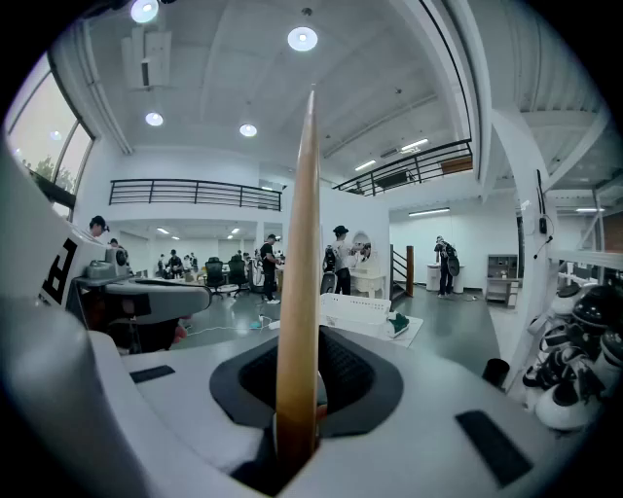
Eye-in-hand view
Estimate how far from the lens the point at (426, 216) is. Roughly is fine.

roughly 12 ft

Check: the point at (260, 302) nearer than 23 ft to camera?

yes

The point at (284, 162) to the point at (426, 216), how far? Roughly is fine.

roughly 18 ft

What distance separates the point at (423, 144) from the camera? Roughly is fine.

roughly 14 ft

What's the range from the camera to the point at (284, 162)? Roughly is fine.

roughly 18 ft

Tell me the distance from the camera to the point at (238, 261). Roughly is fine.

roughly 13 ft

